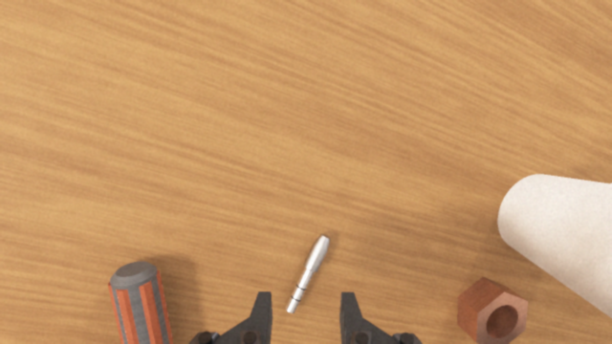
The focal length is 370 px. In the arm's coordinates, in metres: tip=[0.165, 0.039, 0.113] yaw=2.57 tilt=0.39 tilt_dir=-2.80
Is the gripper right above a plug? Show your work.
Plug: pixel (309, 269)
Where the gripper would land: (277, 238)
Error right in the image ≈ 0.018 m
Error up in the image ≈ -0.018 m
Image right, in the arm's axes = (cos(yaw), sin(yaw)) = (cos(2.57), sin(2.57)) = (-0.841, 0.541)
Image up, in the arm's axes = (-sin(yaw), cos(yaw)) = (-0.541, -0.841)
Move = error right × image right + error up × image up = 0.018 × (-0.841, 0.541) + (-0.018) × (-0.541, -0.841) = (-0.005, 0.025) m
Target = tip + move = (0.165, 0.039) + (-0.005, 0.025) = (0.160, 0.064) m
Length of the move = √((-0.005)² + 0.025²) = 0.025 m
Lined up (within 0.02 m)? 0.025 ≥ 0.02, so no
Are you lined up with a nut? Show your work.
Nut: pixel (499, 320)
Where the gripper would land: (277, 238)
Error right in the image ≈ 0.155 m
Error up in the image ≈ -0.074 m
Image right, in the arm's axes = (cos(yaw), sin(yaw)) = (cos(2.57), sin(2.57)) = (-0.841, 0.541)
Image up, in the arm's axes = (-sin(yaw), cos(yaw)) = (-0.541, -0.841)
Move = error right × image right + error up × image up = 0.155 × (-0.841, 0.541) + (-0.074) × (-0.541, -0.841) = (-0.090, 0.146) m
Target = tip + move = (0.165, 0.039) + (-0.090, 0.146) = (0.075, 0.185) m
Length of the move = √((-0.090)² + 0.146²) = 0.172 m
Lined up (within 0.02 m)? 0.172 ≥ 0.02, so no
